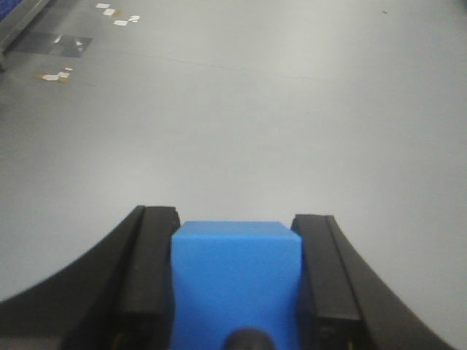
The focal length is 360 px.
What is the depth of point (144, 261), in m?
0.09
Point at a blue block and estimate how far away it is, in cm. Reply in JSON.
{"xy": [236, 270], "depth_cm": 9.0}
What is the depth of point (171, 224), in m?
0.10
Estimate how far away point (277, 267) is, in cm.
9.0
